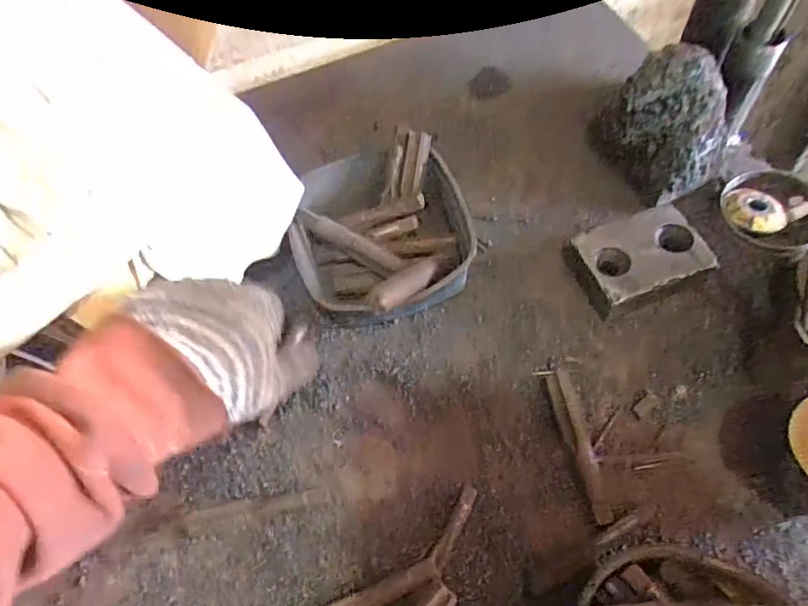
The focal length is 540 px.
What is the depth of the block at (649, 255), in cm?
47.7
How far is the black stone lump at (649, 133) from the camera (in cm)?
47.7
